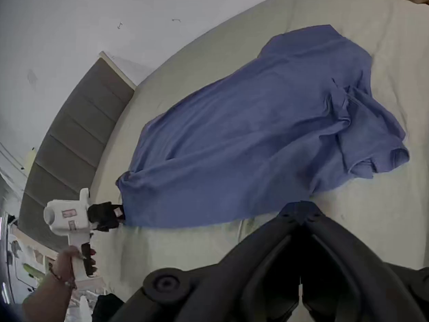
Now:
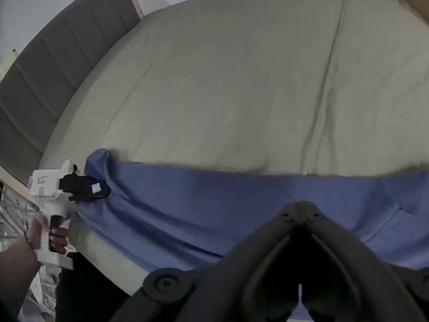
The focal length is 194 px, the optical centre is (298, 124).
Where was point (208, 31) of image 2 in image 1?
[181, 84]
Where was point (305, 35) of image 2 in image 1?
[255, 56]
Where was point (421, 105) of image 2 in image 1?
[374, 78]
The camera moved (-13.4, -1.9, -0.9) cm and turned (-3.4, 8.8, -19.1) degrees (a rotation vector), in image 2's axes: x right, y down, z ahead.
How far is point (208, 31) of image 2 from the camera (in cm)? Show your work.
In image 1: (181, 84)
Lens distortion: too large to triangulate
Estimated depth ≈ 52.4 cm
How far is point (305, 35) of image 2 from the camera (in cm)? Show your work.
In image 1: (255, 56)
Lens distortion: too large to triangulate
Estimated depth ≈ 46.1 cm
